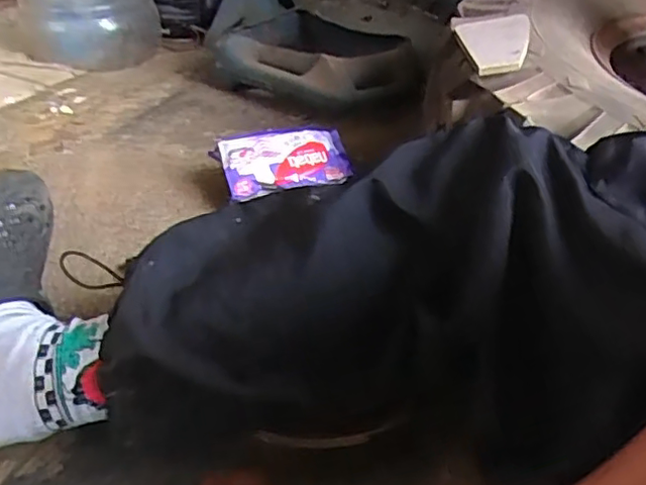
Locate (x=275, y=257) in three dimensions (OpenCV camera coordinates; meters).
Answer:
(-0.035, 0.011, 0.469)

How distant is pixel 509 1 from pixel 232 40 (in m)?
0.404

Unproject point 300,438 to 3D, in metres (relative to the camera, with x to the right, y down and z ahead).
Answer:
(-0.017, 0.145, 0.476)

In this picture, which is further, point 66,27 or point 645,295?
point 66,27

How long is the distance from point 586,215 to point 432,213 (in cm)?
10.3

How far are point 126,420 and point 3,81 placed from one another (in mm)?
749

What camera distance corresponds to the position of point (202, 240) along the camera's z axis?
1.683ft

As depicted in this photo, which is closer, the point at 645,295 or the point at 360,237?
the point at 645,295

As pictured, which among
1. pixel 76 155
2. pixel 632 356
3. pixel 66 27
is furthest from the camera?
pixel 66 27

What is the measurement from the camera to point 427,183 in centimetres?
46.9

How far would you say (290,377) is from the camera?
47.2 centimetres

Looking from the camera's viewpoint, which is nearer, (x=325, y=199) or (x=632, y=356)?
(x=632, y=356)

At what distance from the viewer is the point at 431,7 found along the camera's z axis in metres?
1.332

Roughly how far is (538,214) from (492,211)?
3.0cm

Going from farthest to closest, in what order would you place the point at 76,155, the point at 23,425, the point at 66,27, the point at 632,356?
the point at 66,27
the point at 76,155
the point at 23,425
the point at 632,356

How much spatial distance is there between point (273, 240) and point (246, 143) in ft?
0.997

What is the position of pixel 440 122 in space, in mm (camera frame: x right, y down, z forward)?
(123, -125, 671)

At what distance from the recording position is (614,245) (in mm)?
415

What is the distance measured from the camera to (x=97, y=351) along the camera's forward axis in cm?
46.6

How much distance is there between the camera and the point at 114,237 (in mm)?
721

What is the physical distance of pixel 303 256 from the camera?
1.518 ft

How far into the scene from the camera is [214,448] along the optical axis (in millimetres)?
476

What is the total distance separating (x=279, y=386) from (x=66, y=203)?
1.371 ft
